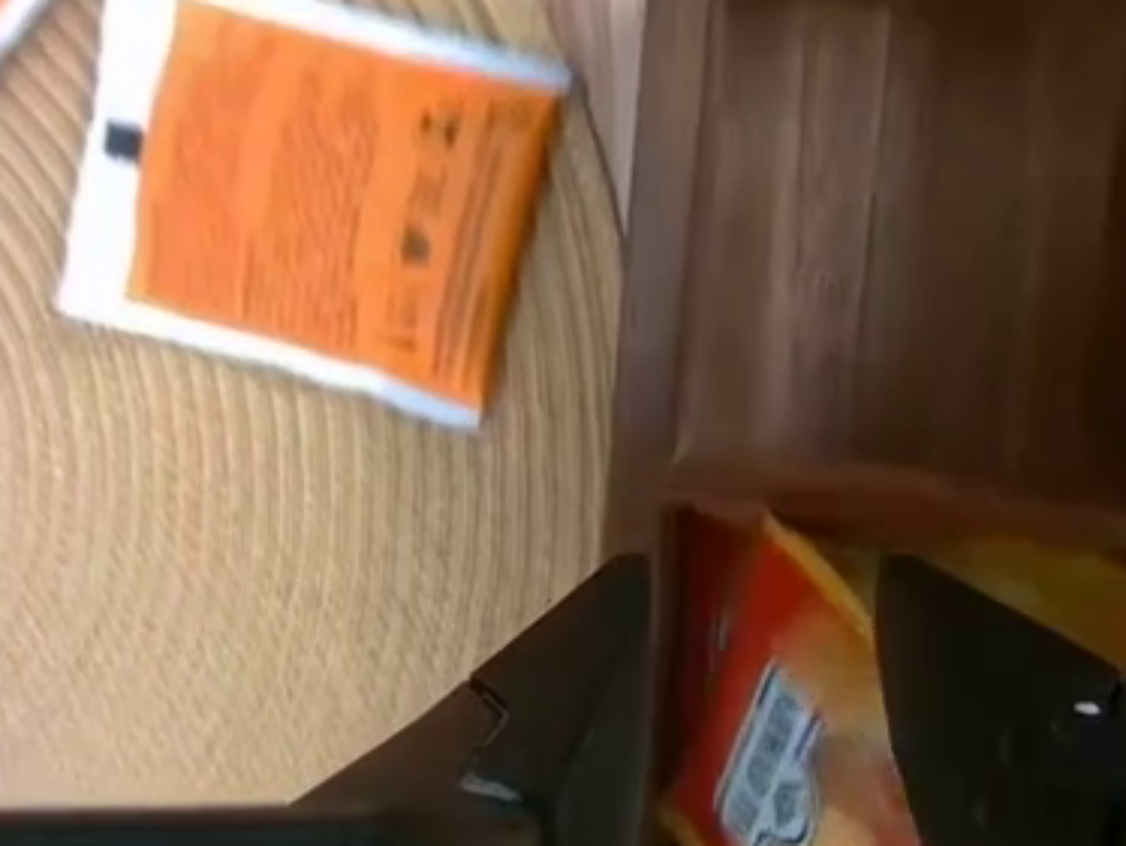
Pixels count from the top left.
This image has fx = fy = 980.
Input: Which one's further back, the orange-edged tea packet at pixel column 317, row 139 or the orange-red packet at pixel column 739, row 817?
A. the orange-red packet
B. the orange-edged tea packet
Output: B
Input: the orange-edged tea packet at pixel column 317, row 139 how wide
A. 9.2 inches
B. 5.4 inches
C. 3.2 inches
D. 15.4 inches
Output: C
